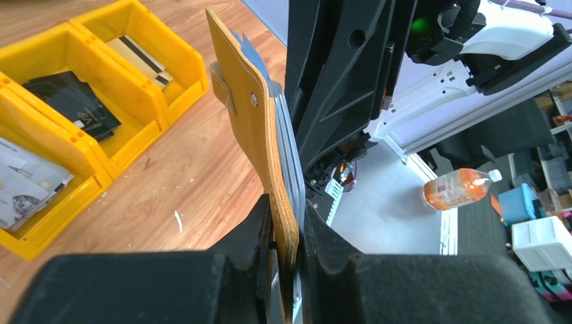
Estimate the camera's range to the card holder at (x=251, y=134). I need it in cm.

around 13.9 centimeters

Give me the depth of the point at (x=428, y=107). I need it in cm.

around 51.3 centimeters

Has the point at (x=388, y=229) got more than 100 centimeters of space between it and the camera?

no

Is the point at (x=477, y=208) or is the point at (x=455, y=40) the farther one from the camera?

the point at (x=477, y=208)

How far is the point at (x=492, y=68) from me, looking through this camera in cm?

around 42.8 centimeters

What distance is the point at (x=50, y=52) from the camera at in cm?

around 38.1 centimeters

